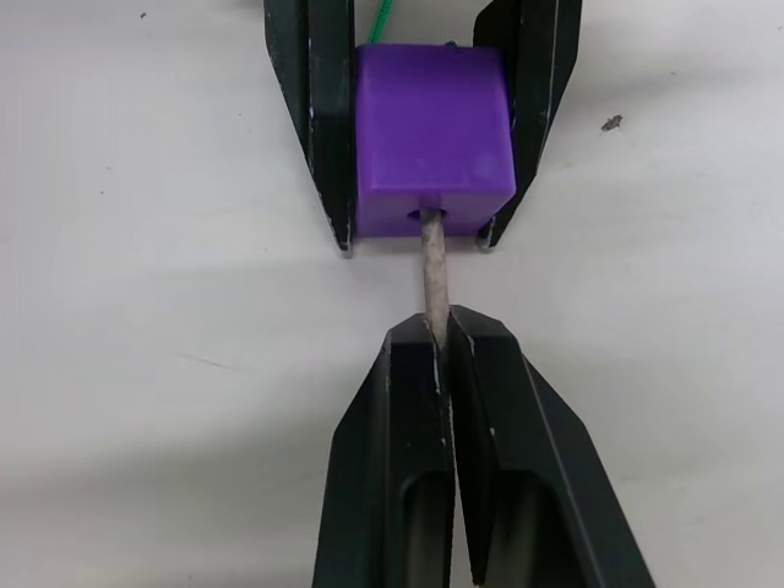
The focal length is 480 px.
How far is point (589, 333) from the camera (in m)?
0.11
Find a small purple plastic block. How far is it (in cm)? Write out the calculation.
Location: (434, 140)
Endpoints: (434, 46), (436, 208)
Apparent size = √((436 − 434)² + (208 − 46)²) = 162 px
Real size ≈ 3.1 cm
Depth = focal length × real size / apparent size = 480 × 3.1 / 162 = 9.2 cm
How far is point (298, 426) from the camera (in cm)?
9.6
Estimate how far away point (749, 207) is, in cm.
12.3
